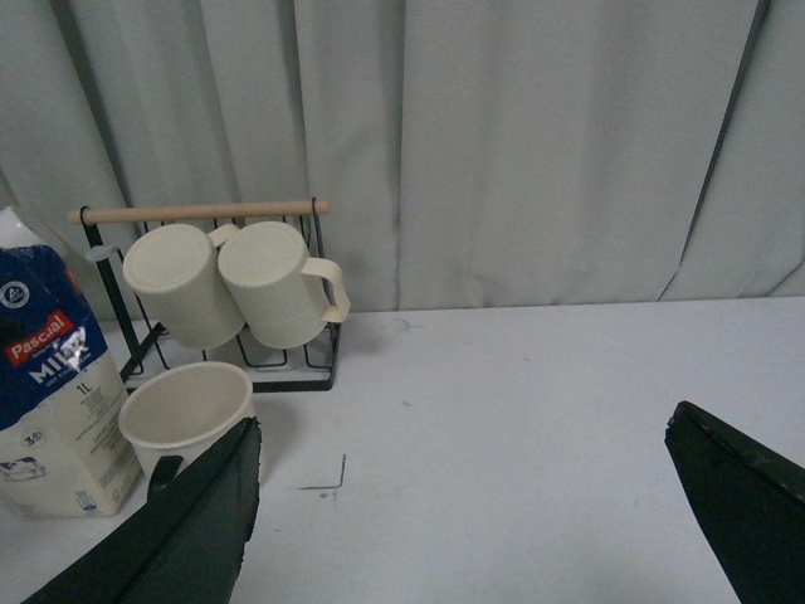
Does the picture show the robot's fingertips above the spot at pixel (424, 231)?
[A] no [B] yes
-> [A] no
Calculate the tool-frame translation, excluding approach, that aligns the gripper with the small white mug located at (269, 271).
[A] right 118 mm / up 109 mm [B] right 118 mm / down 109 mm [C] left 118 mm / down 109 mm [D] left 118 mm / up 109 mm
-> [C] left 118 mm / down 109 mm
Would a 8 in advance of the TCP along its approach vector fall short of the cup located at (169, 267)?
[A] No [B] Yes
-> [B] Yes
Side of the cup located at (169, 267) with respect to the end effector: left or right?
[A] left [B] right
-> [A] left
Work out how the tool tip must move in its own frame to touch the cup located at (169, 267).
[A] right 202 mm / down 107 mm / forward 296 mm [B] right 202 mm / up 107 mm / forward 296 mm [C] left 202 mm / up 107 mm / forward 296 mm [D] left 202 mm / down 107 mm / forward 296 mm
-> [D] left 202 mm / down 107 mm / forward 296 mm
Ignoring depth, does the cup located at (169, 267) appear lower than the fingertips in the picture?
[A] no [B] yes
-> [A] no
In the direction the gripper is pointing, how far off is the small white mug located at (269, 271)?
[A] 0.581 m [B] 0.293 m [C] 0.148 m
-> [B] 0.293 m
